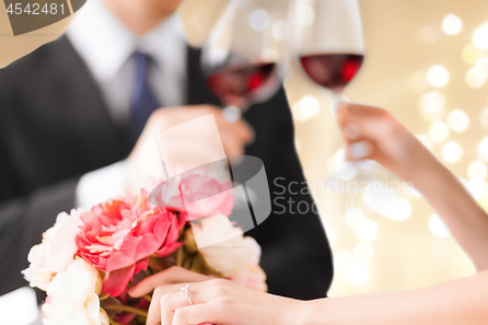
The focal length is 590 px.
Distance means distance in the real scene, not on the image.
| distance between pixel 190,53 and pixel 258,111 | 9.8cm. |
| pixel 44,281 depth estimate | 50.2cm. |
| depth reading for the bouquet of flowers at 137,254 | 49.7cm. |
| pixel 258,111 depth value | 66.4cm. |
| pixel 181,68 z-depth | 66.3cm. |
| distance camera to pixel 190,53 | 65.4cm. |
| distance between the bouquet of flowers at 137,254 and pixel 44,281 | 8.4cm. |
